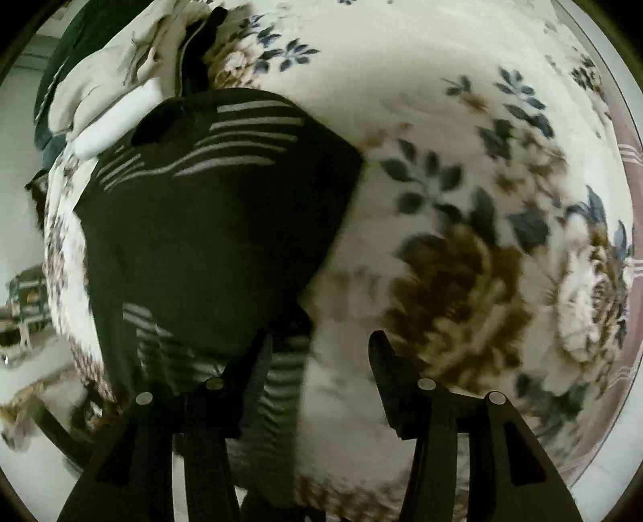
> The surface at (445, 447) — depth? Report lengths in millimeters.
approximately 51 millimeters
